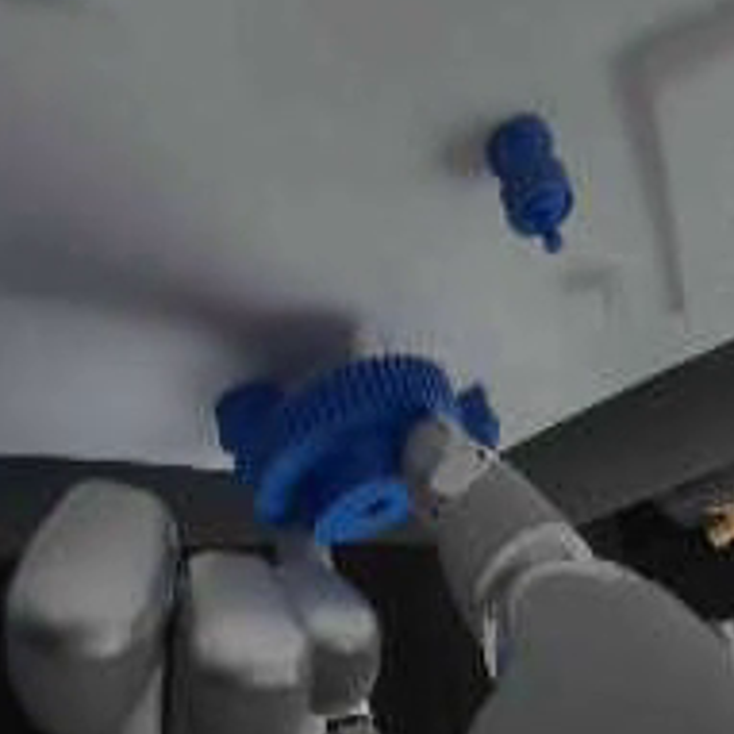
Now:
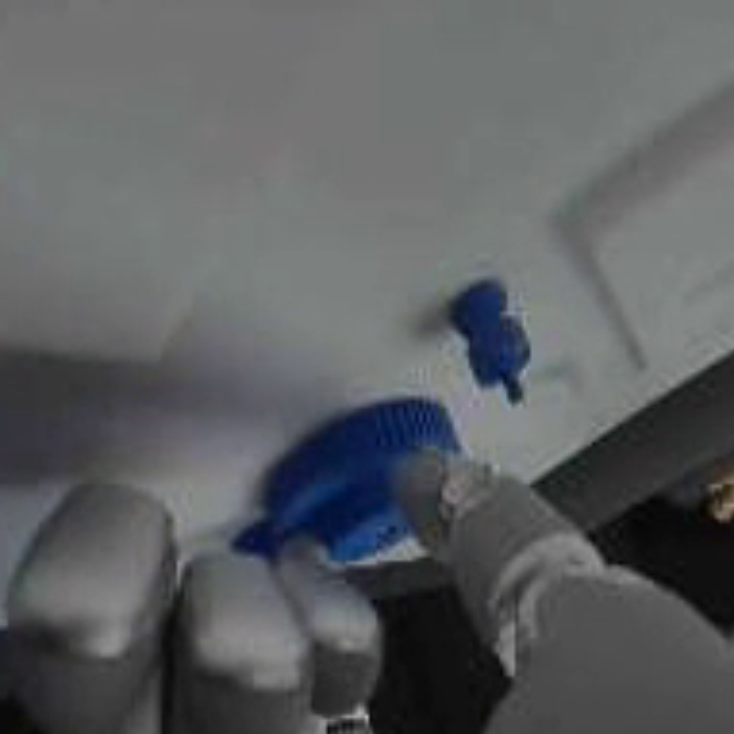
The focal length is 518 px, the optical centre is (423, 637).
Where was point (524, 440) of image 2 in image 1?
[545, 359]
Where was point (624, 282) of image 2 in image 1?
[679, 165]
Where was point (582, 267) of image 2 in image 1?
[634, 140]
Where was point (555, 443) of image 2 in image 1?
[574, 381]
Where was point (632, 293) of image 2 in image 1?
[684, 186]
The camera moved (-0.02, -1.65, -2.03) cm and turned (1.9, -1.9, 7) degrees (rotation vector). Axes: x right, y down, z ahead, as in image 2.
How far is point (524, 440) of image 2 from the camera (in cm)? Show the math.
Match in image 1: (545, 359)
Lens distortion: too large to triangulate
Depth ≈ 20.6 cm
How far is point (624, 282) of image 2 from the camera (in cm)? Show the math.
Match in image 1: (679, 165)
Lens distortion: too large to triangulate
Depth ≈ 10.6 cm
